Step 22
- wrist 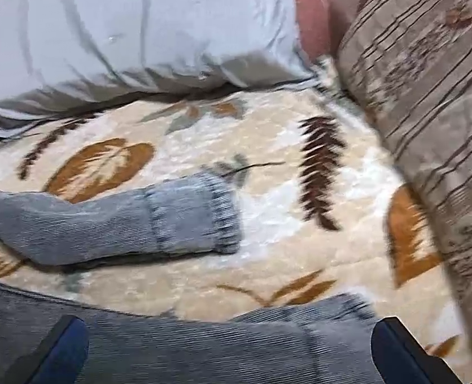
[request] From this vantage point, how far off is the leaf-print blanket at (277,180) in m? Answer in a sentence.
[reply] The estimated depth of the leaf-print blanket at (277,180) from the camera is 0.371 metres.
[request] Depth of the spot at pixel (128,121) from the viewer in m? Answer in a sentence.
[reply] From the look of it, the spot at pixel (128,121) is 0.486 metres from the camera.
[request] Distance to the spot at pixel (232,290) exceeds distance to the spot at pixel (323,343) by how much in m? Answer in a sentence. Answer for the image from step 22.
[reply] Along the optical axis, the spot at pixel (232,290) is offset behind the spot at pixel (323,343) by 0.076 metres.
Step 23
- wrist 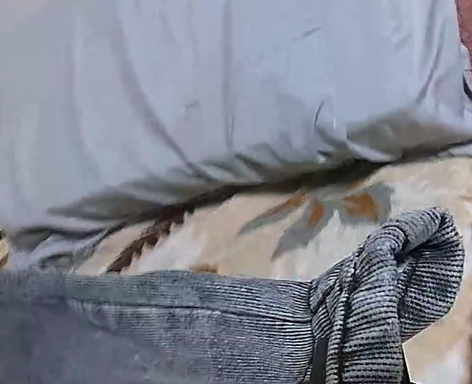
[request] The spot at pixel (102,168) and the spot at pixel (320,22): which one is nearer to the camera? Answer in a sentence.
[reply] Of the spot at pixel (102,168) and the spot at pixel (320,22), the lower depth value goes to the spot at pixel (320,22).
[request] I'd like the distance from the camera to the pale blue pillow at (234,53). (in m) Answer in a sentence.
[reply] The z-distance from the camera to the pale blue pillow at (234,53) is 0.429 metres.
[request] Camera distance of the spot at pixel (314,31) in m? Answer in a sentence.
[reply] From the viewpoint of this photo, the spot at pixel (314,31) is 0.403 metres away.
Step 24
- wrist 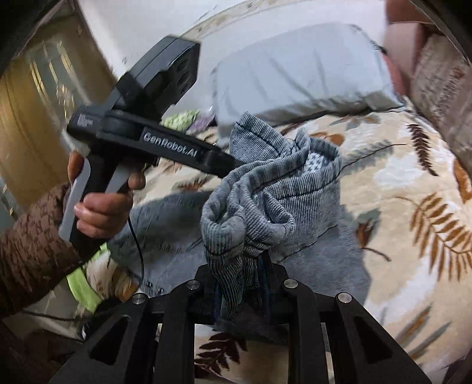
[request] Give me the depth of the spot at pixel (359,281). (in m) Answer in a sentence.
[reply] In camera coordinates, the spot at pixel (359,281) has a depth of 0.153 metres.
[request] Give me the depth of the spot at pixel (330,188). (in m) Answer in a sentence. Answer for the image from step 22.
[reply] The camera depth at the spot at pixel (330,188) is 0.359 metres.
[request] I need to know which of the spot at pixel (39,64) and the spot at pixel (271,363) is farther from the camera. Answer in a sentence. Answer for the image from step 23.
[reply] Of the spot at pixel (39,64) and the spot at pixel (271,363), the one with the larger depth is the spot at pixel (39,64).
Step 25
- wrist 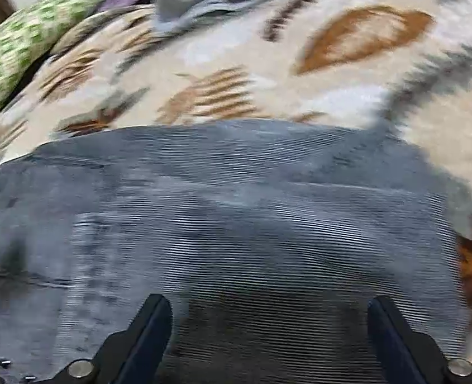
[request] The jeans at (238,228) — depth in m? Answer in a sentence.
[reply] Seen from the camera, the jeans at (238,228) lie at a depth of 0.168 metres.
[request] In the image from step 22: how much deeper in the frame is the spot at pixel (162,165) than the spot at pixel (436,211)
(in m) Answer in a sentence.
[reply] Depth-wise, the spot at pixel (162,165) exceeds the spot at pixel (436,211) by 0.100 metres.
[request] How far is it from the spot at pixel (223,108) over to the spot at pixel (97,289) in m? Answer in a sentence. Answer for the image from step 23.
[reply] The estimated distance from the spot at pixel (97,289) to the spot at pixel (223,108) is 0.259 metres.
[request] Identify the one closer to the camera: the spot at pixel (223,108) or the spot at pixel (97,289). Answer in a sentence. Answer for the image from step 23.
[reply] When the spot at pixel (223,108) and the spot at pixel (97,289) are compared by distance to the camera, the closer is the spot at pixel (97,289).
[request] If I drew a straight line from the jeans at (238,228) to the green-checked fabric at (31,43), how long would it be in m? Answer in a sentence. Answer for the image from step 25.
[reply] From the jeans at (238,228) to the green-checked fabric at (31,43) it is 0.691 metres.
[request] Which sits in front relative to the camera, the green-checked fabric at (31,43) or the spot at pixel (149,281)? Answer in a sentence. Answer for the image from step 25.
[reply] When the green-checked fabric at (31,43) and the spot at pixel (149,281) are compared by distance to the camera, the closer is the spot at pixel (149,281).
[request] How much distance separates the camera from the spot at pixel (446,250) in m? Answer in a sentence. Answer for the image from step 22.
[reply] The distance from the camera to the spot at pixel (446,250) comes out to 0.272 metres.
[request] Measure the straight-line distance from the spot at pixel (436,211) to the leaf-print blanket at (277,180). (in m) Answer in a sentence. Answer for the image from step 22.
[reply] Taking depth into account, the spot at pixel (436,211) and the leaf-print blanket at (277,180) are 0.170 metres apart.
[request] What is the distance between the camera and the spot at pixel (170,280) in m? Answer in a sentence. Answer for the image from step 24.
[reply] The distance from the camera to the spot at pixel (170,280) is 0.242 metres.
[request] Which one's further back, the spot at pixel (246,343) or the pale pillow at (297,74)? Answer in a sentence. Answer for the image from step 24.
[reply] Given the spot at pixel (246,343) and the pale pillow at (297,74), the farther one from the lens is the pale pillow at (297,74).
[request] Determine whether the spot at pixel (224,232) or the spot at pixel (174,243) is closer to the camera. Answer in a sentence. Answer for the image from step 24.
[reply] Between the spot at pixel (224,232) and the spot at pixel (174,243), the one that comes first in depth is the spot at pixel (224,232).
